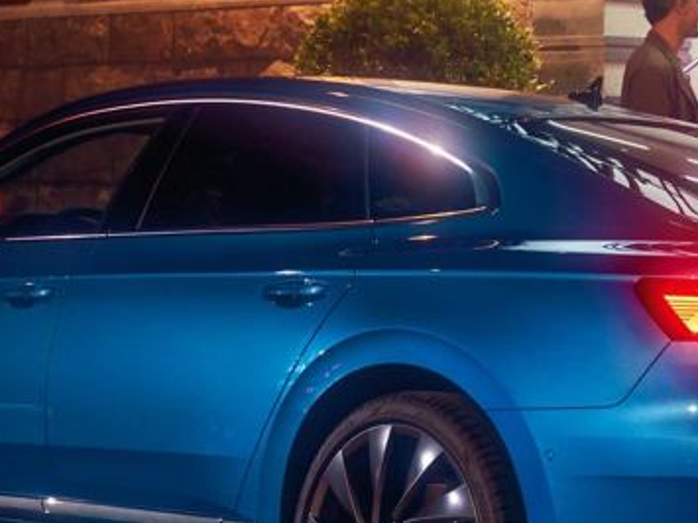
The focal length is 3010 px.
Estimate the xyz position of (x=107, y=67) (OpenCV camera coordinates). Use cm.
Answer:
(-179, -144, 2240)

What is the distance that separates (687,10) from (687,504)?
7.11 metres

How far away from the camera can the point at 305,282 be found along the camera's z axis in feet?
24.1

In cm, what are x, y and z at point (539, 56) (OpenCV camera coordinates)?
(116, -125, 1832)

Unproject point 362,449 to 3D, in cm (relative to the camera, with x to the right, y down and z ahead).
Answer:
(3, 44, 709)

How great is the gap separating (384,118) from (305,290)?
0.52 meters

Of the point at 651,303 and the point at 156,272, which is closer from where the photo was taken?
the point at 651,303

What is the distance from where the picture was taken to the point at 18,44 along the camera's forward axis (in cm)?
2338

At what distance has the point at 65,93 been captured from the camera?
22793 mm

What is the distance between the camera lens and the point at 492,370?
681 centimetres

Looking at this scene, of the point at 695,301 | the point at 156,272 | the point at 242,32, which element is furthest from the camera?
the point at 242,32

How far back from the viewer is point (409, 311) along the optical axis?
704cm

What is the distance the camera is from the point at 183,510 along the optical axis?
25.0ft

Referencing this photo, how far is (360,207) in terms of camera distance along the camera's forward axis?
748 cm

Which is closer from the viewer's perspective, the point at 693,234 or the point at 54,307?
the point at 693,234

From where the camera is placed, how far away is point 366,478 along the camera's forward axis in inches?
279

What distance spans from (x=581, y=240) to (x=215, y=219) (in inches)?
51.3

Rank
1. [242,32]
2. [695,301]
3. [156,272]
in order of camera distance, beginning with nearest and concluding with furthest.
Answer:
1. [695,301]
2. [156,272]
3. [242,32]

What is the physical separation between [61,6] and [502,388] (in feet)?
54.3

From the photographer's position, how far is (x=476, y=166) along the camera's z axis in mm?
7273

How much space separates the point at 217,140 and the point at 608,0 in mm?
10355

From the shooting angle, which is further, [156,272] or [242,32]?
[242,32]

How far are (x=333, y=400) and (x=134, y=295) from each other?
81 cm
